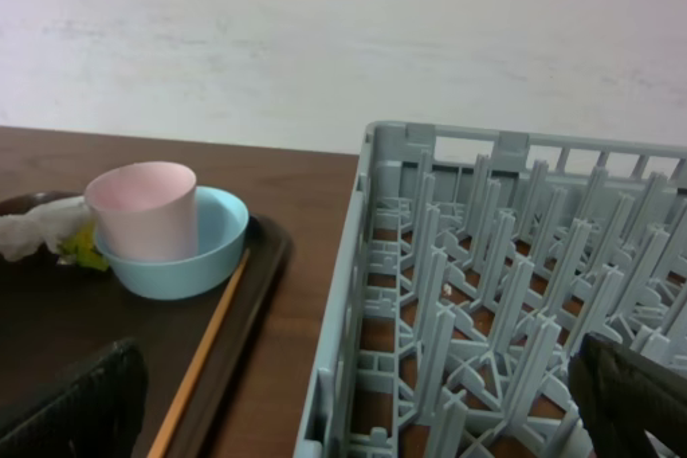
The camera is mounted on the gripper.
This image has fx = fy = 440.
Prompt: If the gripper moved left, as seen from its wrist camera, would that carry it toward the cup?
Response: yes

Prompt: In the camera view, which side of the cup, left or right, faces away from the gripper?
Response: left

